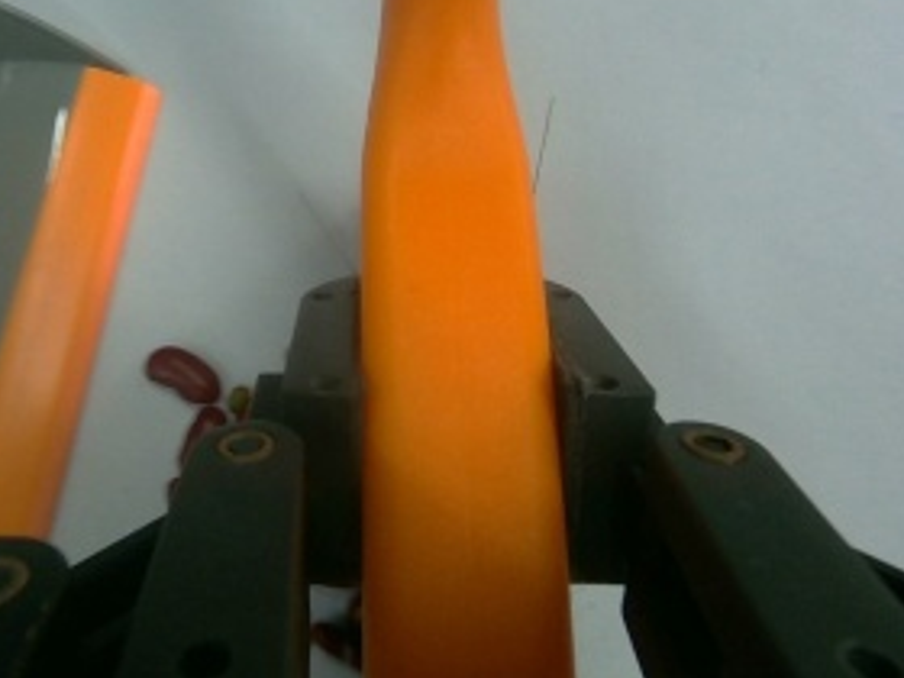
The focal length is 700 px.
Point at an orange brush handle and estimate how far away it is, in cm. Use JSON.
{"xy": [466, 566], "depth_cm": 7.3}
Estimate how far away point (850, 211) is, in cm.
16.7
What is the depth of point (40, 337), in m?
0.136
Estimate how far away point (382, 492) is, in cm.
7.7
